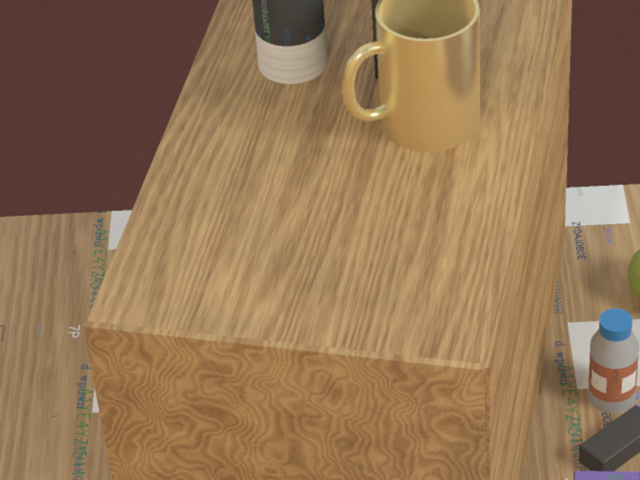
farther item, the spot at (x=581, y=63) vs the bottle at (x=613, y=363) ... spot at (x=581, y=63)
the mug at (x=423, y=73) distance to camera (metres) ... 1.61
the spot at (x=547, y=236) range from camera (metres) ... 1.87
